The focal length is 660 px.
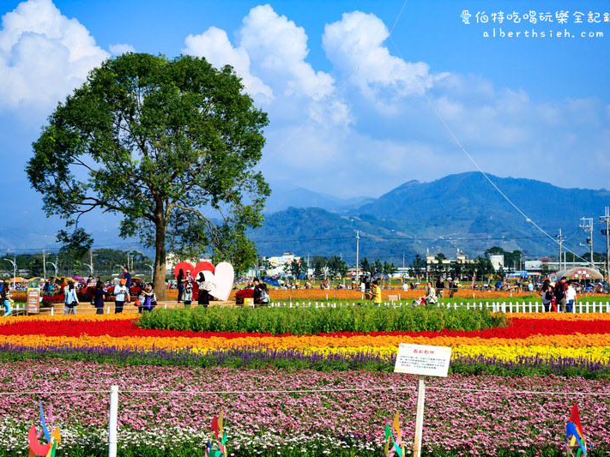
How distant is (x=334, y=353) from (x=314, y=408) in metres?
4.18

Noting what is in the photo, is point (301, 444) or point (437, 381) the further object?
point (437, 381)

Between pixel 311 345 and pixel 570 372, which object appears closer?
pixel 570 372

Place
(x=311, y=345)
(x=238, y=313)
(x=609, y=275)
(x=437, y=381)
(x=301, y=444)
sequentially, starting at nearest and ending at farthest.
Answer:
(x=301, y=444) → (x=437, y=381) → (x=311, y=345) → (x=238, y=313) → (x=609, y=275)

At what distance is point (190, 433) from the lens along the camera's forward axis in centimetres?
762

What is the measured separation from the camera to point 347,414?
8.33 metres

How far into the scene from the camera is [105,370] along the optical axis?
35.9 ft

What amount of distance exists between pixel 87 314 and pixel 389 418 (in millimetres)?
18114

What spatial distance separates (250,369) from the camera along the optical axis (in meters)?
10.9

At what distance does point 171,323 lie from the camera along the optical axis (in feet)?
58.3

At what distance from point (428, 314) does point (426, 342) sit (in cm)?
283

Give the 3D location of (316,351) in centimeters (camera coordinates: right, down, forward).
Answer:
(22, 245, 1318)

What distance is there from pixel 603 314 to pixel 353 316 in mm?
10505

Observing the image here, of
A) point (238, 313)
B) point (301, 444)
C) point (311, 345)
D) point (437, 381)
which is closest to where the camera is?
point (301, 444)

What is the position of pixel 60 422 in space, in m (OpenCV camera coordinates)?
(-3.01, 2.39, 8.10)

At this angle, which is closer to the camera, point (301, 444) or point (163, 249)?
point (301, 444)

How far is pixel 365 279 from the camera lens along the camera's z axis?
115ft

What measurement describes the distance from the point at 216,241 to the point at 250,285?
382 centimetres

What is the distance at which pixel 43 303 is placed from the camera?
28.3 metres

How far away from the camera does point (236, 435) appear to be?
24.6 ft

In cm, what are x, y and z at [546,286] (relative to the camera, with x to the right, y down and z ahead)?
(874, 212, 2406)

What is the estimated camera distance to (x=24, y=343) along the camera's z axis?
14254mm

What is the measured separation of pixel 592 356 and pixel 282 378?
6994 mm
